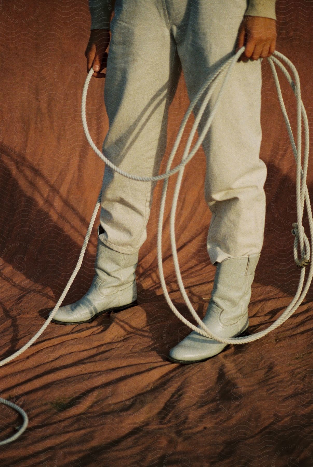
Please work out how wide the white cowboy boot near column 221, row 310 is. [metres] Tell me briefly.
About 0.13 meters across.

The white cowboy boot near column 221, row 310, length end to end? [metres] Tell me briefly.
My estimate is 0.36 meters.

camera to the white cowboy boot near column 221, row 310 distance pls
[metres] Tell me briefly.
The camera is 1.82 meters from the white cowboy boot near column 221, row 310.

